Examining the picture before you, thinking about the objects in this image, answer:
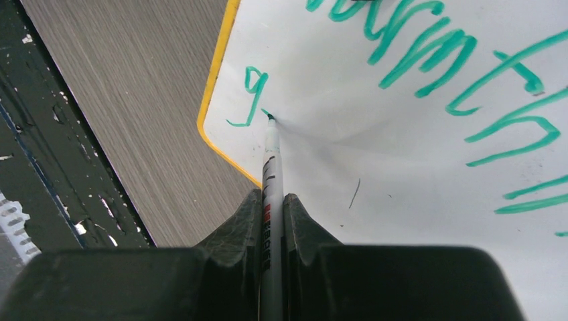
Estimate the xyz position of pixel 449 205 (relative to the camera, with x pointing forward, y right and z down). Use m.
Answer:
(0.149, 0.088, 0.022)

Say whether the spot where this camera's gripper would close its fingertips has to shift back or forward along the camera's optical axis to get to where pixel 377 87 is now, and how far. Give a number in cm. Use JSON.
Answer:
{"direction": "back", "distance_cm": 2.3}

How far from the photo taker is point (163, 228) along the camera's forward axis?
279mm

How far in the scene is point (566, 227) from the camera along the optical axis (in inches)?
4.89

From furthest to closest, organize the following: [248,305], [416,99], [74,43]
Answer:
[74,43] → [416,99] → [248,305]

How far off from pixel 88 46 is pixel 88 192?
13.4 centimetres

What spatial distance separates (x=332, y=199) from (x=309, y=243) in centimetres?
12.1

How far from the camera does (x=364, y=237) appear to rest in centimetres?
21.1

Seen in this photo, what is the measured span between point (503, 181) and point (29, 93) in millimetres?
361

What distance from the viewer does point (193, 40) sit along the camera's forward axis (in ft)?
0.815

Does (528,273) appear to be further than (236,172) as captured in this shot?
No

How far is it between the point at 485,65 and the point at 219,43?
0.407 ft

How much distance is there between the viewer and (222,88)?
18.2 centimetres

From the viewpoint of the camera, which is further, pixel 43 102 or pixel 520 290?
pixel 43 102

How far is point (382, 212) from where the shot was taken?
18.2 centimetres

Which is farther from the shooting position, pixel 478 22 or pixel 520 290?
pixel 520 290

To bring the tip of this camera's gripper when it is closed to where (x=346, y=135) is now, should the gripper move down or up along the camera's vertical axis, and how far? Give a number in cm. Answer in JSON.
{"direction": "up", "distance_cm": 3.3}

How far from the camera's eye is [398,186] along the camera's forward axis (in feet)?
0.524

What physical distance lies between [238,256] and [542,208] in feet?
0.445

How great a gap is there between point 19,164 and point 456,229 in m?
0.364

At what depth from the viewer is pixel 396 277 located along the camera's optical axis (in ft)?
0.108

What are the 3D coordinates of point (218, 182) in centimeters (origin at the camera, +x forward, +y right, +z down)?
(26.9, -5.8, 1.7)

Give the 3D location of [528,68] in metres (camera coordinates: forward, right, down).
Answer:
(0.094, 0.081, -0.031)

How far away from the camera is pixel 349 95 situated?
0.136 metres

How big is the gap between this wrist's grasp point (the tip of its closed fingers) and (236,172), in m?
0.124

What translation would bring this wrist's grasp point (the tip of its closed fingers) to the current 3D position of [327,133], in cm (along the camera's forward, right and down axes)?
(1.1, 2.9, -3.5)

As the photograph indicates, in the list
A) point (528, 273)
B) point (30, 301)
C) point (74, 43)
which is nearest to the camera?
point (30, 301)
